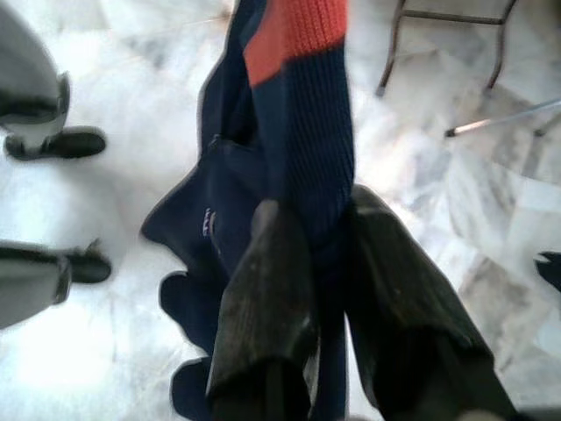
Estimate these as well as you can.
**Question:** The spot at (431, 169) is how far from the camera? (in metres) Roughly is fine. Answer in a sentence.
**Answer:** Relative to the camera, the spot at (431, 169) sits at a depth of 1.06 m.

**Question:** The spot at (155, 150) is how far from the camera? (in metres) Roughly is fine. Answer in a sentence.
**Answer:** Relative to the camera, the spot at (155, 150) sits at a depth of 0.83 m.

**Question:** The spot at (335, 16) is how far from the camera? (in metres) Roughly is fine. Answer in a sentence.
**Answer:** Relative to the camera, the spot at (335, 16) sits at a depth of 0.07 m.

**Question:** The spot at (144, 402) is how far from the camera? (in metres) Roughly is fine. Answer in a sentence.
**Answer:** Relative to the camera, the spot at (144, 402) sits at a depth of 0.76 m.

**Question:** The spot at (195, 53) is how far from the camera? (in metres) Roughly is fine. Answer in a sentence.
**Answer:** Relative to the camera, the spot at (195, 53) sits at a depth of 0.90 m.

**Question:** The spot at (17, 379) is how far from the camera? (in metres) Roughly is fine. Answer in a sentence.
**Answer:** Relative to the camera, the spot at (17, 379) sits at a depth of 0.68 m.

